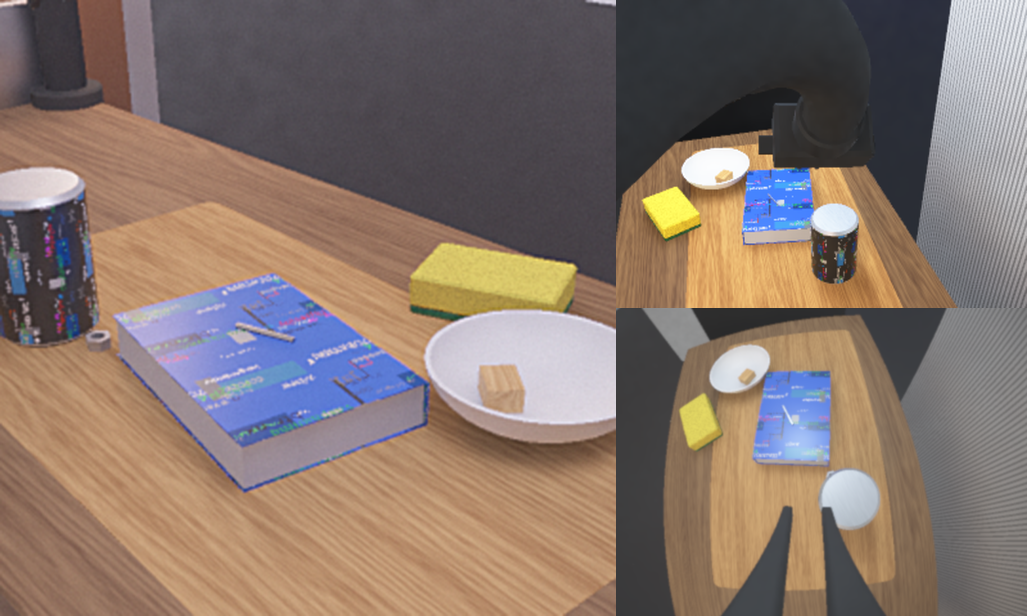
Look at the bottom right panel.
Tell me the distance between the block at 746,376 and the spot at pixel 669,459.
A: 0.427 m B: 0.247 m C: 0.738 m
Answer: B
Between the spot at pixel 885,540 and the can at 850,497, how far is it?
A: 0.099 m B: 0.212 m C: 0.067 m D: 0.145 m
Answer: D
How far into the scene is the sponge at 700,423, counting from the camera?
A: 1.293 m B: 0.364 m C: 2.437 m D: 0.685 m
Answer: B
